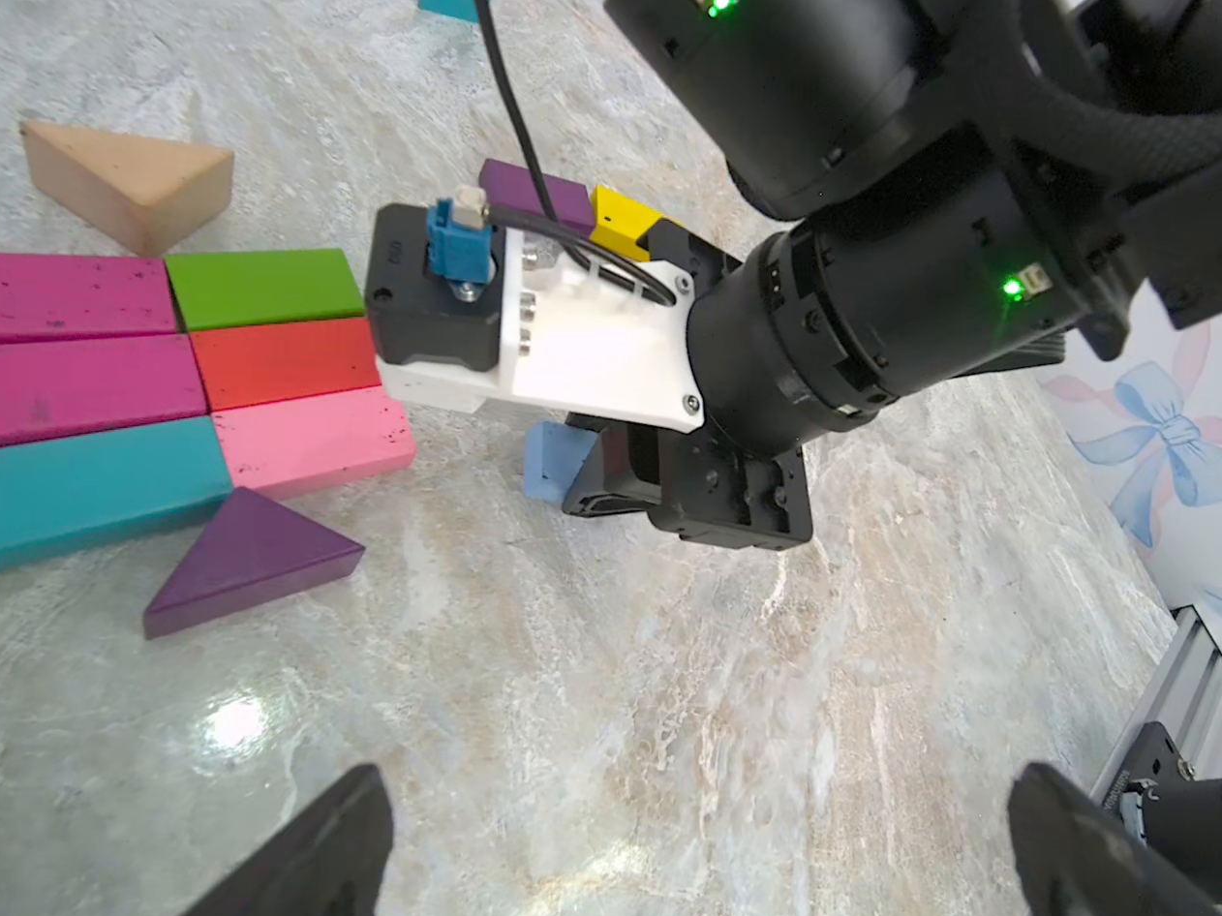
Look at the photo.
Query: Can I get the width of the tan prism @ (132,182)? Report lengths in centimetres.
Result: about 3.5 centimetres
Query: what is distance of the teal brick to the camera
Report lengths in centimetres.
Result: about 19.1 centimetres
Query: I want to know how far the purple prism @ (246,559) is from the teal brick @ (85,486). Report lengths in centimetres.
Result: about 5.0 centimetres
